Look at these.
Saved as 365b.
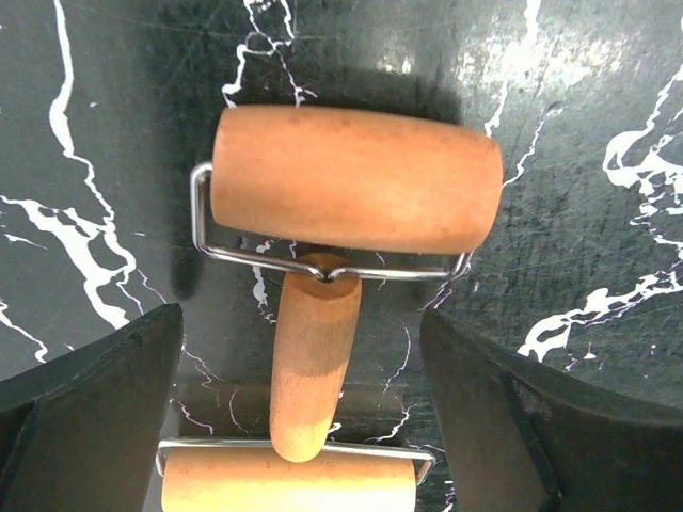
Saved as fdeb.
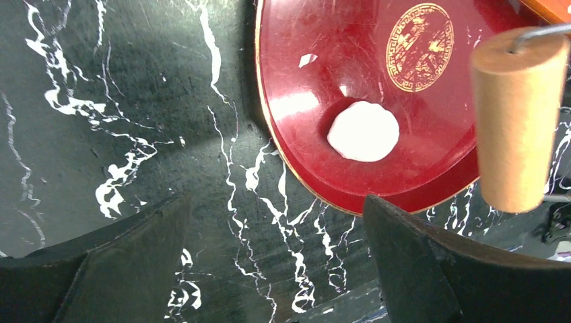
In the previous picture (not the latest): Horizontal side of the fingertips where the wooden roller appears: left
